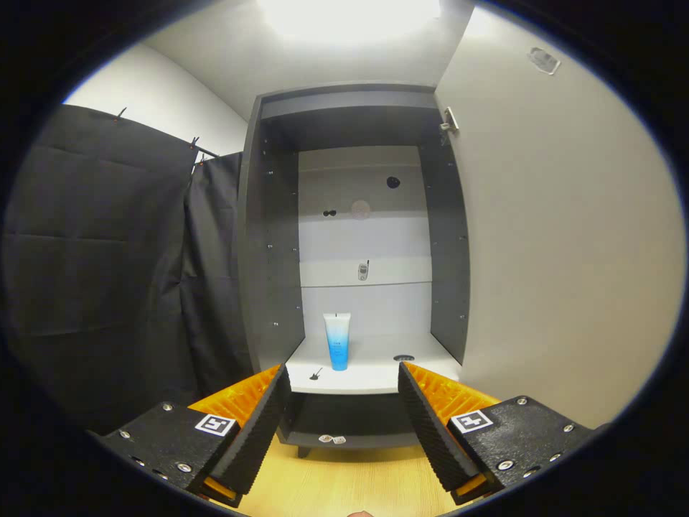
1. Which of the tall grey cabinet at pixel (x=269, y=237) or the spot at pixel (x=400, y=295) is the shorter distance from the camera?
the tall grey cabinet at pixel (x=269, y=237)
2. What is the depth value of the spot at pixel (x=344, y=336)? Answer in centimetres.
about 39 centimeters
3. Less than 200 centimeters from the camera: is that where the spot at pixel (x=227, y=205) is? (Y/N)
Y
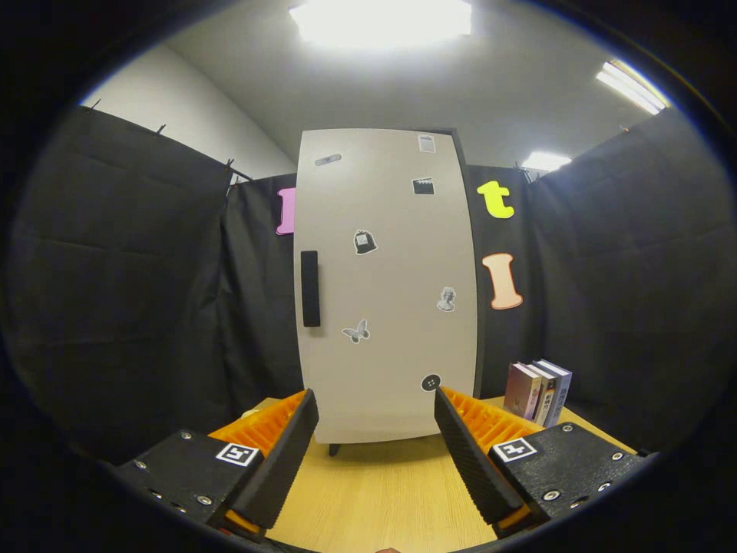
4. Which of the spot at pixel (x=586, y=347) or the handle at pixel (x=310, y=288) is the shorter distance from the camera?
the handle at pixel (x=310, y=288)
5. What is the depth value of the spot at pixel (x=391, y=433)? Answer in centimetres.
about 40 centimeters
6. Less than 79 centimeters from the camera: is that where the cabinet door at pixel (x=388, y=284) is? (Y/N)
Y
